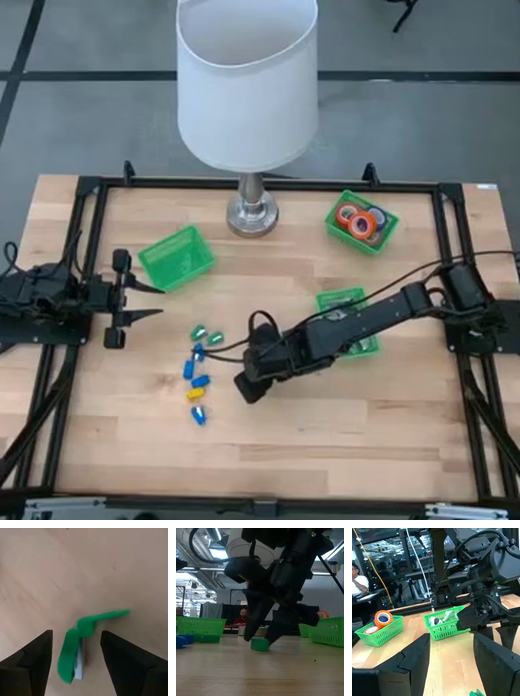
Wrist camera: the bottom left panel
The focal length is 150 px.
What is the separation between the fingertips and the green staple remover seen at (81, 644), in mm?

4

